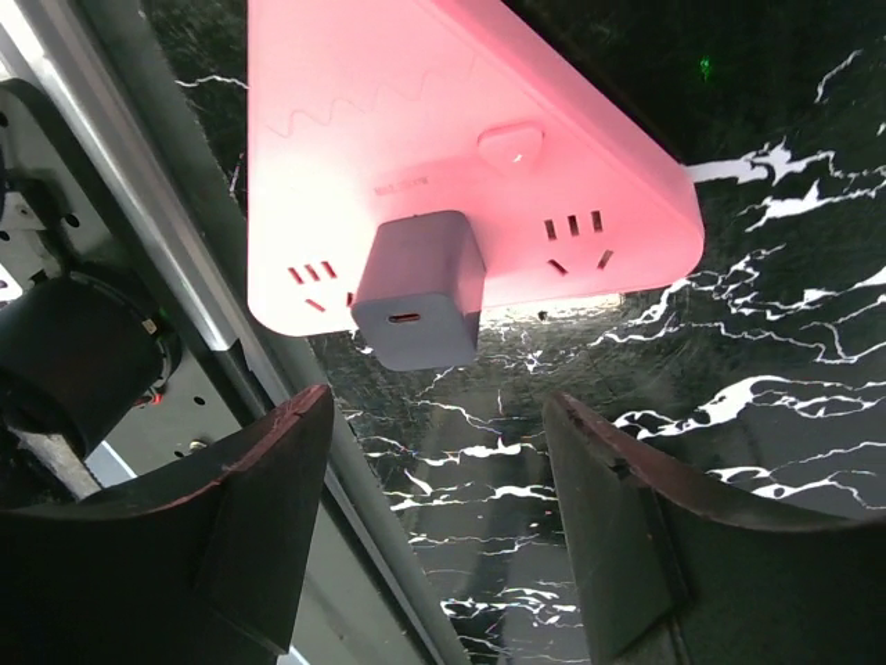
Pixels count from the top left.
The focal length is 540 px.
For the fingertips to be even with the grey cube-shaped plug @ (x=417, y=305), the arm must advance 1.0 cm.
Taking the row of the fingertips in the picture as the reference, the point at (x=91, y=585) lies below it.
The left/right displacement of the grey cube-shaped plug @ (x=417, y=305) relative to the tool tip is 0.5 cm left.
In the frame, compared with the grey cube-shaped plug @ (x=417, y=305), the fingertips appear lower.
